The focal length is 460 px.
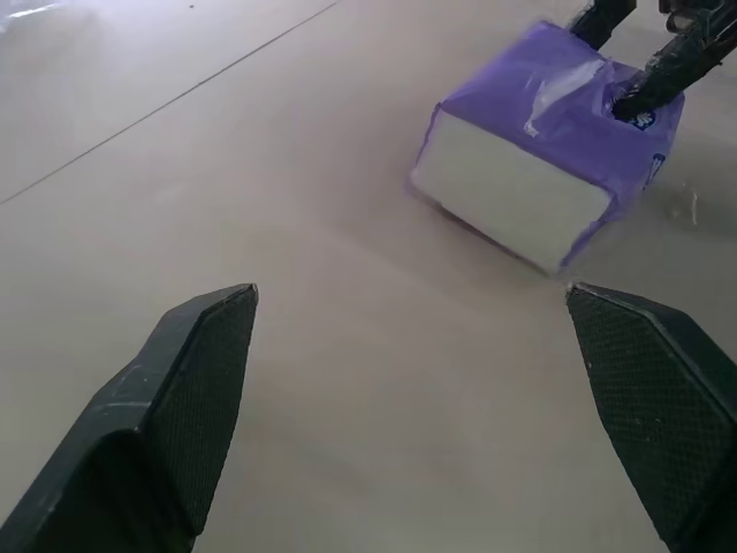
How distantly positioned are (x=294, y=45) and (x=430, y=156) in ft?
0.646

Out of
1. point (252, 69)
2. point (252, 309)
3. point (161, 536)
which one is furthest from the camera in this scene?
point (252, 69)

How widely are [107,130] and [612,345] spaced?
0.315 metres

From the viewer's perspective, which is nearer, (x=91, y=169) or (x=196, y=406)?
(x=196, y=406)

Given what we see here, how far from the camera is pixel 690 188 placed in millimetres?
244

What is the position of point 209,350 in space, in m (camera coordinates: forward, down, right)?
(0.072, 0.012, -0.025)

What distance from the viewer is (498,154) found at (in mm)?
205

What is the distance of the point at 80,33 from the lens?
372 mm

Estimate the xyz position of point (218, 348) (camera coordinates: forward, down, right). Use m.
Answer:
(0.076, 0.012, -0.025)

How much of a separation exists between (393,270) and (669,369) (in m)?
0.154

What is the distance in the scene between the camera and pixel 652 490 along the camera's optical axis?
0.072m

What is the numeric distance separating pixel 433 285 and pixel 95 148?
0.750 ft

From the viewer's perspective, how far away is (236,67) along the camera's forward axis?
0.334 metres

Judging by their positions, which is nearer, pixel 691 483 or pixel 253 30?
pixel 691 483

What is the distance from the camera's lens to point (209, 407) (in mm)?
71

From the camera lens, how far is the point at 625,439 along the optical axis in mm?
80

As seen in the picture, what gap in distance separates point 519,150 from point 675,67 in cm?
7.6

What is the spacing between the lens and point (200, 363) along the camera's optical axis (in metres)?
0.069

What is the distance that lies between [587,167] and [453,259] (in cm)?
7.0

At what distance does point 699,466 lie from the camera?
62mm

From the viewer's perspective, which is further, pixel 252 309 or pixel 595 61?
pixel 595 61

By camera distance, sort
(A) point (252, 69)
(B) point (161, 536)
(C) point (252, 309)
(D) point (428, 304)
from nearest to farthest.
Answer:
(B) point (161, 536), (C) point (252, 309), (D) point (428, 304), (A) point (252, 69)

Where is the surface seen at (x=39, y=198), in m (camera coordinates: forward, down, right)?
(0.250, -0.045, -0.184)
